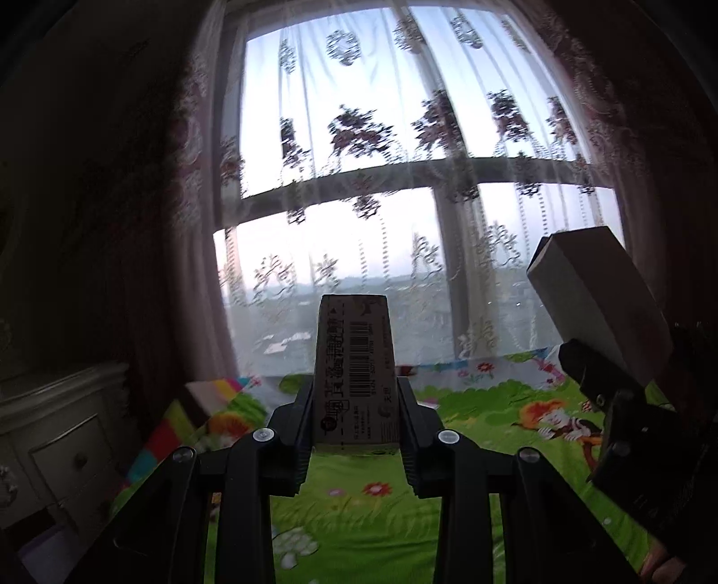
Width of the narrow cardboard box please.
=> The breadth of the narrow cardboard box is about 33 millimetres.
How far off is the narrow cardboard box from whoever took this picture?
=> The estimated depth of the narrow cardboard box from the camera is 114 millimetres.
Camera-to-green cartoon sheet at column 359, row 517 range?
=> The green cartoon sheet is at a depth of 274 millimetres.
